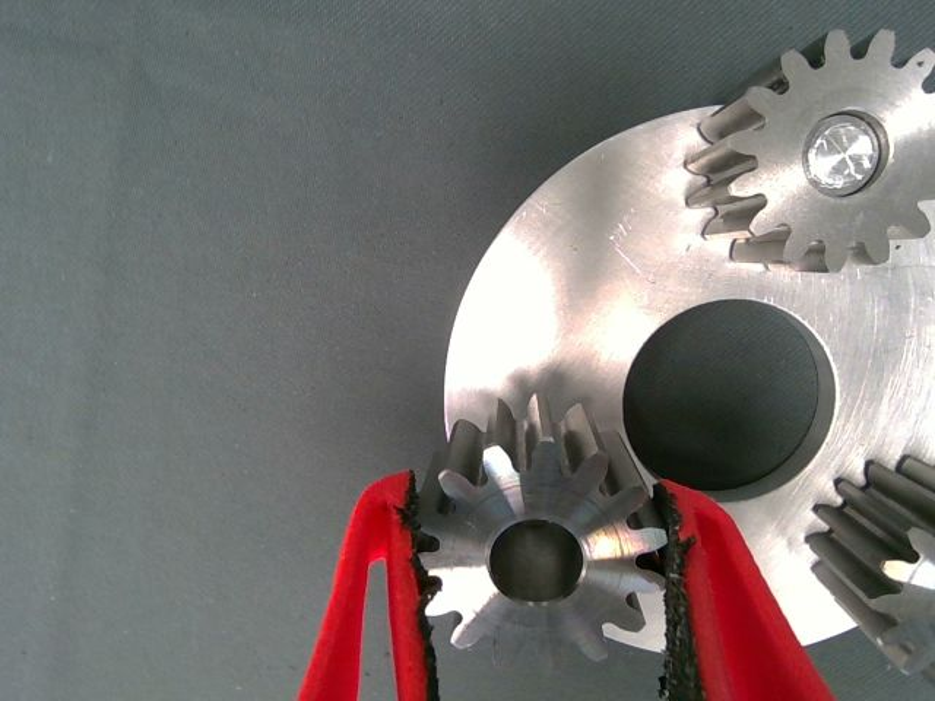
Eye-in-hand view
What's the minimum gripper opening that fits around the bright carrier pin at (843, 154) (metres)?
Maybe 0.015 m.

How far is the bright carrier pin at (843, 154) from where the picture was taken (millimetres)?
It's 101 mm away.

